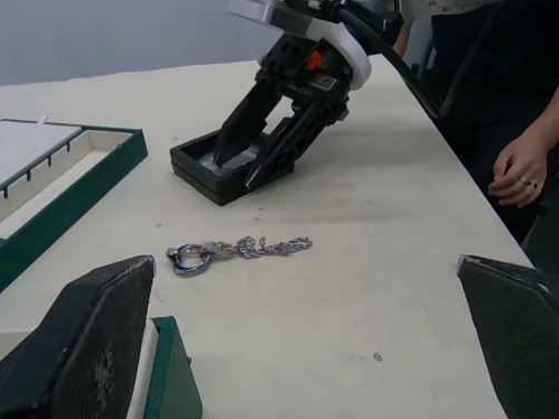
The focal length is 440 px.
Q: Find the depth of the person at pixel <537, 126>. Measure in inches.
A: Roughly 32.3 inches
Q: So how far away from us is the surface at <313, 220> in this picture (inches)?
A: Roughly 11.2 inches
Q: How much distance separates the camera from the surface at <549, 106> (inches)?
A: Roughly 32.9 inches
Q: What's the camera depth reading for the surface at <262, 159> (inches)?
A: Roughly 12.1 inches
